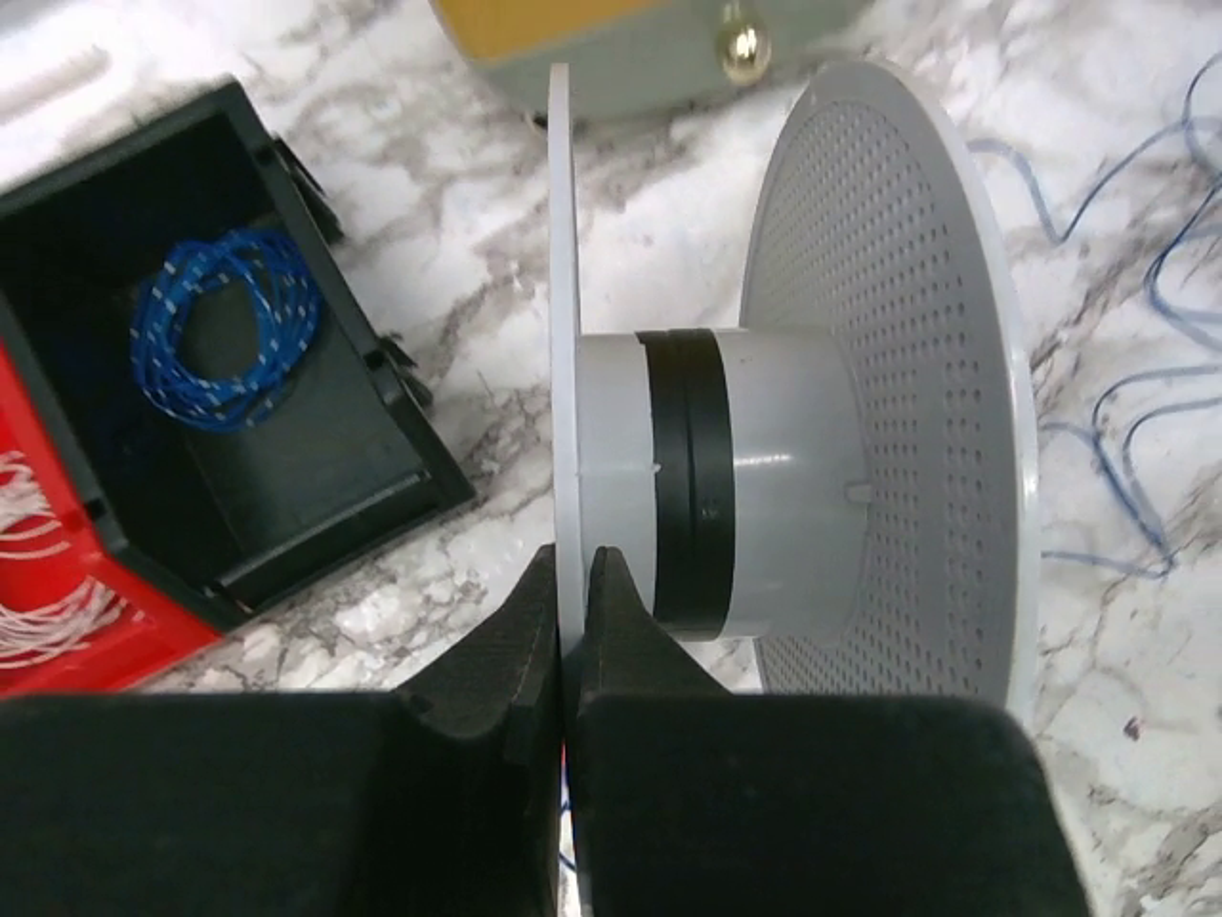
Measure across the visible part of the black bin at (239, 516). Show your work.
Physical size ≈ 18.1 cm
Opposite edges: (102, 150), (318, 576)
Size in pixels = sqrt((318 - 102)^2 + (576 - 150)^2) = 478 px
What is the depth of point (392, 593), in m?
0.342
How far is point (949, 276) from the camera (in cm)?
11.9
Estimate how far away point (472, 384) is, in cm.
35.0
